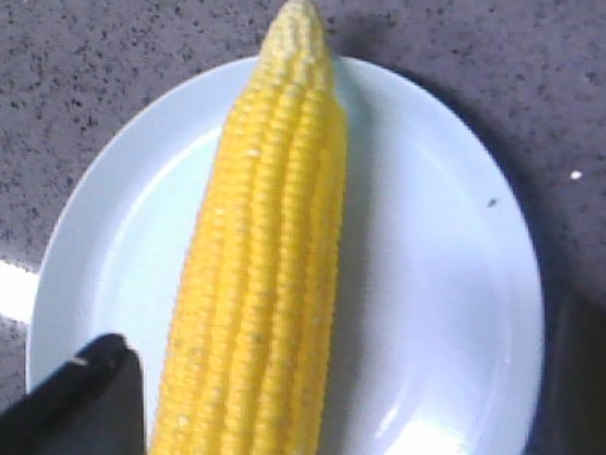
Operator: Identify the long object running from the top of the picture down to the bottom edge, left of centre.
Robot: An ear of corn
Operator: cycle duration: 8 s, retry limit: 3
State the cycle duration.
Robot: The cycle duration is 8 s.
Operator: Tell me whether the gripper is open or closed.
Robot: The gripper is open.
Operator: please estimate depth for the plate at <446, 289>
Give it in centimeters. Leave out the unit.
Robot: 23
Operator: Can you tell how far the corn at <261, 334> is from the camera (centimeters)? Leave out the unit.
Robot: 21
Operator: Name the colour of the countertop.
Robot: The countertop is speckled grey.
